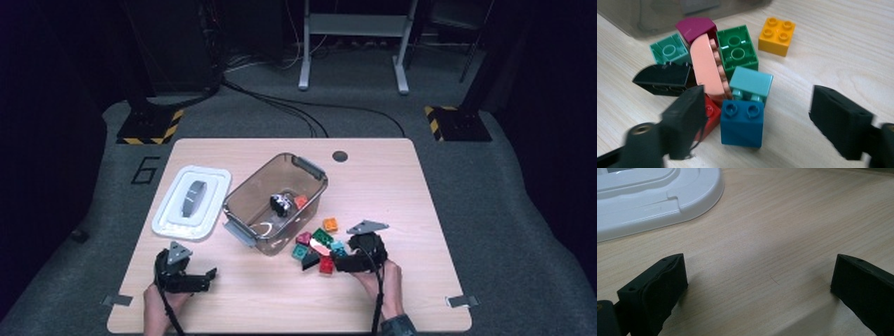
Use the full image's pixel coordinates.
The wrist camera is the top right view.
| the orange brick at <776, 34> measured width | 3.2 cm |
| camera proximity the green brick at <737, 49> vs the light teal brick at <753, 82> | the light teal brick |
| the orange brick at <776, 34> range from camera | 15.5 cm |
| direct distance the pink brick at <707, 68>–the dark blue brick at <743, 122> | 5.4 cm |
